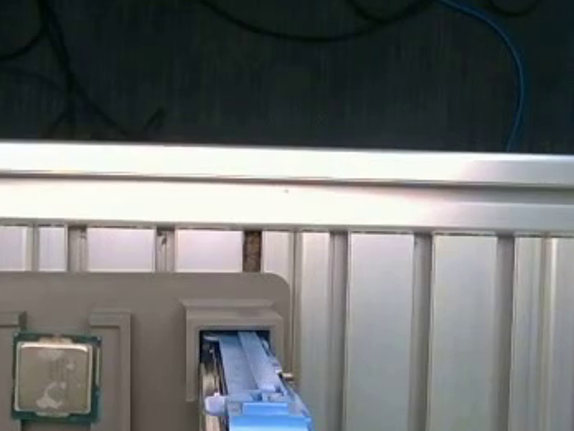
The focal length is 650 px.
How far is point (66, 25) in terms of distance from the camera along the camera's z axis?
3.567ft

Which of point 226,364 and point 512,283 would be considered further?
point 512,283

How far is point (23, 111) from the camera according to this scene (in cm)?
107.5

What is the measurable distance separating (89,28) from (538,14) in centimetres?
79.0

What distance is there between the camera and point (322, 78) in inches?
45.40

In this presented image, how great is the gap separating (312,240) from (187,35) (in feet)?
2.931

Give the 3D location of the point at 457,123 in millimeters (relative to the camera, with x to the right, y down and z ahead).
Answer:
(297, -162, 1190)

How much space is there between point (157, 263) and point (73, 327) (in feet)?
0.153

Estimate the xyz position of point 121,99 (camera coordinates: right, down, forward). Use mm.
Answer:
(-284, -197, 1099)

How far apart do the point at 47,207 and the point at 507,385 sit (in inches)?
9.05

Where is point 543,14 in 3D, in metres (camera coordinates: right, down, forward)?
(0.452, -0.357, 1.216)

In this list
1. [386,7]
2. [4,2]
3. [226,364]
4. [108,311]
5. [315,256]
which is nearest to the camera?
[226,364]

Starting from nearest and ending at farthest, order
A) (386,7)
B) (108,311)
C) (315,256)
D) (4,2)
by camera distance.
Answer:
(108,311) → (315,256) → (4,2) → (386,7)

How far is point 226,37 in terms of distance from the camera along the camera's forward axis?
1127 millimetres

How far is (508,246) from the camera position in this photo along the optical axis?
31.7 centimetres

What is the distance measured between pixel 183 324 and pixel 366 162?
112 millimetres

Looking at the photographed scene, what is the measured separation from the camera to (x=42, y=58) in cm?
108.1

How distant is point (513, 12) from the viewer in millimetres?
1208

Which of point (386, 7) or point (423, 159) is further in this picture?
point (386, 7)

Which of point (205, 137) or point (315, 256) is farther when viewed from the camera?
point (205, 137)

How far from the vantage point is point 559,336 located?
12.60 inches

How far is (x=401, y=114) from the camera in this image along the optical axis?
3.854ft

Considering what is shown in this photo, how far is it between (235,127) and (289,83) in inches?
4.82
